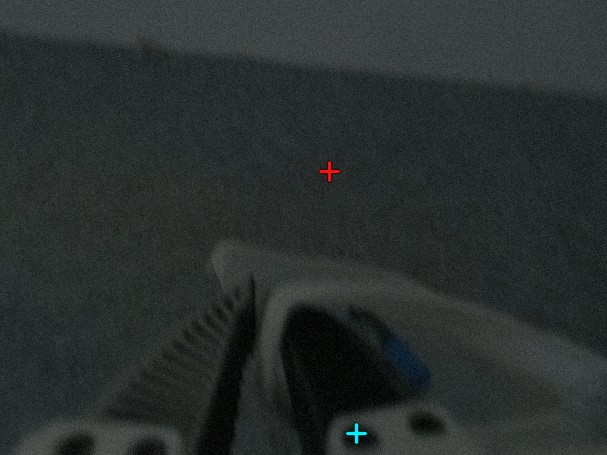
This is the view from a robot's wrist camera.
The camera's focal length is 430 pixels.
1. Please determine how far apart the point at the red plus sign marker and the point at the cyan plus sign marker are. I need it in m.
Looks like 0.287 meters.
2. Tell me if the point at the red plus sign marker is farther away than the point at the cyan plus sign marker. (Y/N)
Y.
